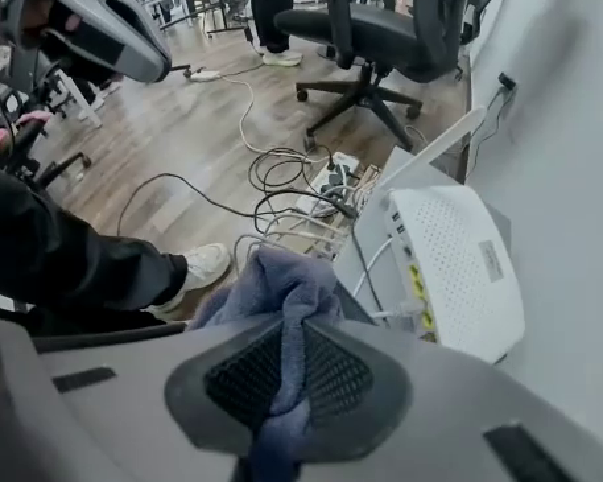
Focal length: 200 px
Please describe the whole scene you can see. You are looking down at an indoor space that appears to be an office, with a wood-look floor, a black wheeled chair and a pale wall on the right. A white router with yellow ports stands near a tangle of cables and a power strip, and a bluish cloth is held at your gripper. People's legs in dark trousers and light shoes are also in view.
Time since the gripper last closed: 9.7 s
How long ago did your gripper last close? 9.7 seconds ago
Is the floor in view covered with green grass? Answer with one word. No
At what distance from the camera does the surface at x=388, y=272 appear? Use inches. 7.1 inches.
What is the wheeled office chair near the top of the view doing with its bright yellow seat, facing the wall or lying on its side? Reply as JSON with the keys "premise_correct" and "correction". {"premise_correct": false, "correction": "The chair's seat is black, not bright yellow, and the chair is standing upright on its wheeled base."}
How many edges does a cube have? A cube has twelve edges.
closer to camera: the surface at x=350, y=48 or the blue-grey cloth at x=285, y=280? The blue-grey cloth at x=285, y=280.
